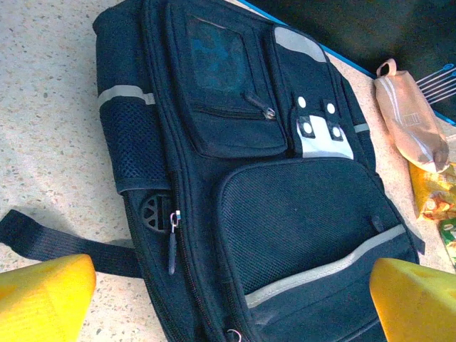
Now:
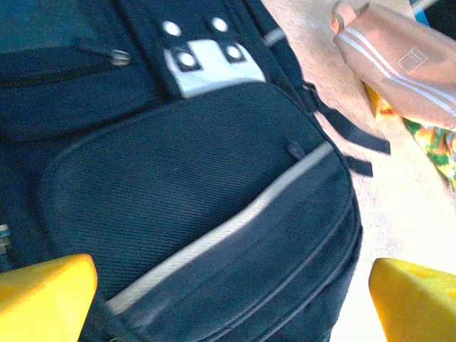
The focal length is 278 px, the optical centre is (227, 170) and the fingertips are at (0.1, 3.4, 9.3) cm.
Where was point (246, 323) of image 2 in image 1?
out of view
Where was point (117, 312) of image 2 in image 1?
[250, 306]
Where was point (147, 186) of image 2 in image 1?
[277, 217]
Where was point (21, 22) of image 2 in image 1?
[213, 68]
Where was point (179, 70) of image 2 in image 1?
[301, 134]
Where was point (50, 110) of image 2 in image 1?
[226, 138]
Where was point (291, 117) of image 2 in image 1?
[373, 196]
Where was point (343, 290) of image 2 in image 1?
out of view
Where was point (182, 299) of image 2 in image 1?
[288, 315]
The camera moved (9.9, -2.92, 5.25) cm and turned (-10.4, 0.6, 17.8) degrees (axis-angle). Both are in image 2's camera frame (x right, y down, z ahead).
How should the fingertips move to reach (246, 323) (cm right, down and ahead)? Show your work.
Match in image 1: out of view, so can't triangulate
Depth ~ 19.5 cm
Right of the camera = (x - centre x) * depth / focal length = (246 - 227) * 19.5 / 278 = 1.3 cm
Down from the camera = (y - centre y) * depth / focal length = (323 - 170) * 19.5 / 278 = 10.7 cm
From the fingertips = (right, down, depth) - fingertips = (1.3, 10.7, 19.5) - (0.1, 3.4, 9.3) = (1.2, 7.3, 10.2) cm
Between the fingers? no
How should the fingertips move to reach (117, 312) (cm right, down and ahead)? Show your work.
Match in image 1: (250, 306)
Lens distortion: small
Corrected for the turn = (250, 306) rotated by (10.4, -0.6, -17.8) degrees = (276, 237)
Disparity in x = 276 - 117 = 159 px
Pixels from centre = 276 - 227 = 49 px
Depth = (focal length * move right - pixels from centre * move ahead) / disparity = (278 * 9.9 - 49 * 5.25) / 159 = (2752.2 - 257.25) / 159 = 2494.95 / 159 = 15.7 cm
Right of the camera = (x - centre x) * depth / focal length = (117 - 227) * 15.7 / 278 = -6.2 cm
Down from the camera = (y - centre y) * depth / focal length = (312 - 170) * 15.7 / 278 = 8.0 cm
From the fingertips = (right, down, depth) - fingertips = (-6.2, 8.0, 15.7) - (0.1, 3.4, 9.3) = (-6.3, 4.6, 6.4) cm
Between the fingers? no
